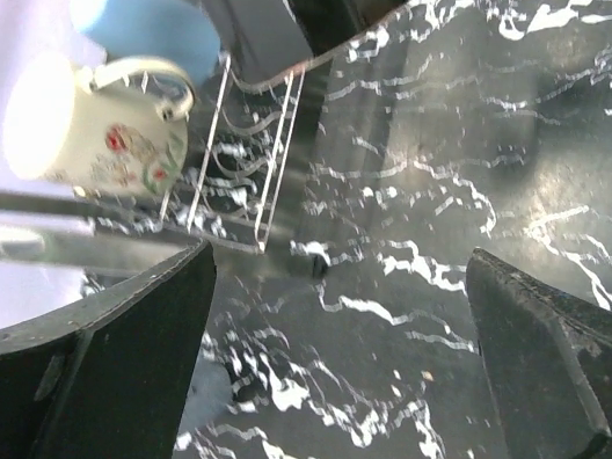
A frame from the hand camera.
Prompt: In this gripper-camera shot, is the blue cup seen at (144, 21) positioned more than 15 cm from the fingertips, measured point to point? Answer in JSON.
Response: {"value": true}

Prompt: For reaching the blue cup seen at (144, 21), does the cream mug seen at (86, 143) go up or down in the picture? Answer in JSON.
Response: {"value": "up"}

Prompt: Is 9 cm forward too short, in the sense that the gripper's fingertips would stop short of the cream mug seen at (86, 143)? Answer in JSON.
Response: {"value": true}

